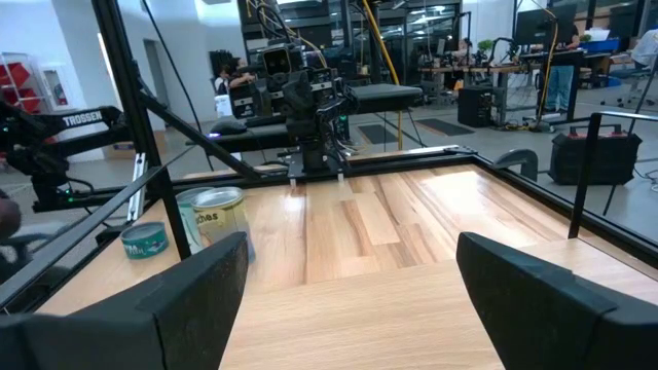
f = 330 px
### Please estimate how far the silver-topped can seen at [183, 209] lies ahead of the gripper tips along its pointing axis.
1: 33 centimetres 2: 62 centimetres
1

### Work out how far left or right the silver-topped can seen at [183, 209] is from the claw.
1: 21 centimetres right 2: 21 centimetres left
2

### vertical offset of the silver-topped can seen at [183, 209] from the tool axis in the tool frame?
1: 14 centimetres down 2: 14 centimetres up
1

